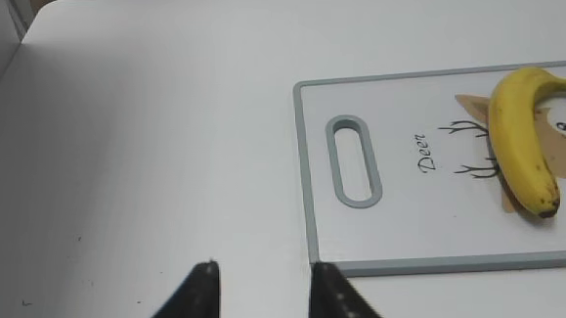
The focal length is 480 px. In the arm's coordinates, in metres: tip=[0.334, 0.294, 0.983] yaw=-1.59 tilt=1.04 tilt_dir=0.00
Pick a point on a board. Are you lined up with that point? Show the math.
Board: pixel (390, 245)
Going straight down, the gripper lands: below the image
Gap right in the image ≈ 0.096 m
Gap up in the image ≈ 0.145 m
Image right, in the arm's axes = (cos(yaw), sin(yaw)) = (cos(-1.59), sin(-1.59)) = (-0.019, -1.000)
Image up, in the arm's axes = (-sin(yaw), cos(yaw)) = (1.000, -0.019)
Move = gap right × image right + gap up × image up = 0.096 × (-0.019, -1.000) + 0.145 × (1.000, -0.019) = (0.143, -0.099) m
Goal = tip + move = (0.334, 0.294) + (0.143, -0.099) = (0.477, 0.195) m
Distance to move = √(0.143² + (-0.099)²) = 0.174 m
Lined up (within 0.02 m)? 0.174 ≥ 0.02, so no
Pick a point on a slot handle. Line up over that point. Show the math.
Slot handle: pixel (353, 159)
Going straight down, the gripper lands: below the image
Gap right in the image ≈ 0.078 m
Gap up in the image ≈ 0.237 m
Image right, in the arm's axes = (cos(yaw), sin(yaw)) = (cos(-1.59), sin(-1.59)) = (-0.019, -1.000)
Image up, in the arm's axes = (-sin(yaw), cos(yaw)) = (1.000, -0.019)
Move = gap right × image right + gap up × image up = 0.078 × (-0.019, -1.000) + 0.237 × (1.000, -0.019) = (0.236, -0.083) m
Goal = tip + move = (0.334, 0.294) + (0.236, -0.083) = (0.570, 0.211) m
Distance to move = √(0.236² + (-0.083)²) = 0.250 m
Lined up already (within 0.02 m)? 0.250 ≥ 0.02, so no
